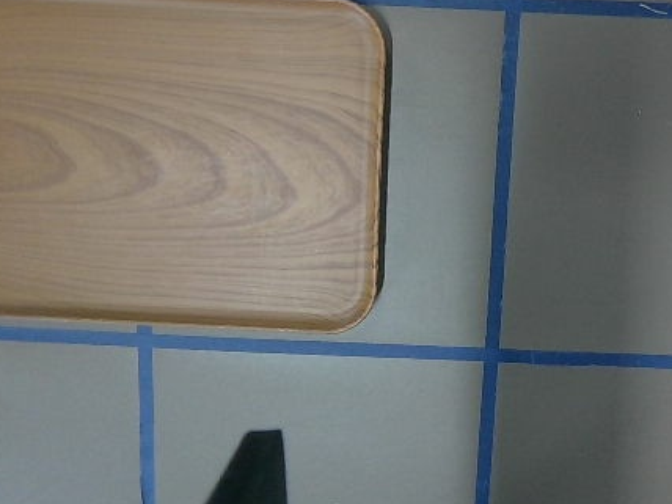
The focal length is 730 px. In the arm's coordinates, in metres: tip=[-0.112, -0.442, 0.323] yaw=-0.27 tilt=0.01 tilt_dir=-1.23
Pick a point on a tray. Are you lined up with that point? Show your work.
Tray: at (160, 153)
Where the gripper would land: (464, 208)
Offset right in the image ≈ -0.203 m
Offset up in the image ≈ 0.043 m
Image right, in the arm's axes = (cos(yaw), sin(yaw)) = (cos(-0.27), sin(-0.27)) = (0.964, -0.267)
Image up, in the arm's axes = (-sin(yaw), cos(yaw)) = (0.267, 0.964)
Move = offset right · image right + offset up · image up = -0.203 · (0.964, -0.267) + 0.043 · (0.267, 0.964) = (-0.184, 0.096) m
Goal = tip + move = (-0.112, -0.442) + (-0.184, 0.096) = (-0.296, -0.346) m
Distance to move = √((-0.184)² + 0.096²) = 0.208 m
Lined up (within 0.02 m)? 0.208 ≥ 0.02, so no
